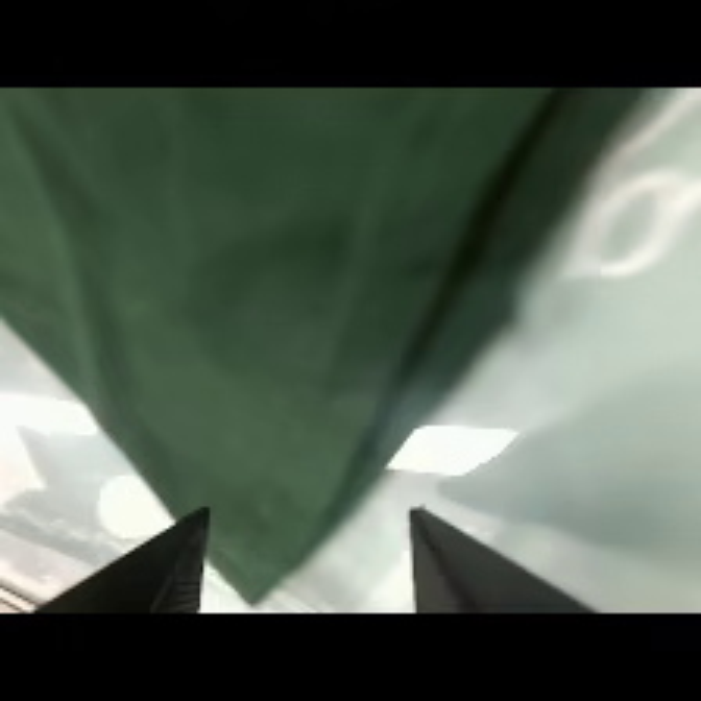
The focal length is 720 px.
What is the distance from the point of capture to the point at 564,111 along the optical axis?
0.351 feet

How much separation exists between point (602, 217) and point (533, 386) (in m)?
0.04

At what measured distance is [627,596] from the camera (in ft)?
0.50

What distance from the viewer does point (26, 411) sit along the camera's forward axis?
0.969 ft

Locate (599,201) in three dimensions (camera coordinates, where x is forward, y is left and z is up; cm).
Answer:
(11.0, -4.5, 2.9)

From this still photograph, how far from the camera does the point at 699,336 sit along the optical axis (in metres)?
0.11

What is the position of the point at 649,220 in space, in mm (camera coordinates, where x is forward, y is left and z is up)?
(107, -51, 25)

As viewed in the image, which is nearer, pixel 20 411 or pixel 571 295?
pixel 571 295

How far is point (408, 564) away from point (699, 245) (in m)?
0.11

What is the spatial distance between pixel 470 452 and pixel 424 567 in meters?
0.04

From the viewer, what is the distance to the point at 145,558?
15.5cm

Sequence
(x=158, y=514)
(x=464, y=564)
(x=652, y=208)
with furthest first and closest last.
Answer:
(x=158, y=514) → (x=464, y=564) → (x=652, y=208)

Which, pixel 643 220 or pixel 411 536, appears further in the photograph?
pixel 411 536

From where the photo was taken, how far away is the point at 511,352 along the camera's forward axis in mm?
134

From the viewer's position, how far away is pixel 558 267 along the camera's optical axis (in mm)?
120

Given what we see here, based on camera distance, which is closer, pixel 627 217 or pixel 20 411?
pixel 627 217

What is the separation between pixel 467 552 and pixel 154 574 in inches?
2.71

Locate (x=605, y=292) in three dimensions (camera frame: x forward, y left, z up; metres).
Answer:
(0.117, -0.049, 0.016)

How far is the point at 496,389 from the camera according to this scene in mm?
141

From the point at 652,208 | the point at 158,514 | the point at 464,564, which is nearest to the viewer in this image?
the point at 652,208

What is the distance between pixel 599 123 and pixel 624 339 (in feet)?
0.12

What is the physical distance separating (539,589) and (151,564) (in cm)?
7.9

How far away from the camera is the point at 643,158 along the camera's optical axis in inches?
4.09
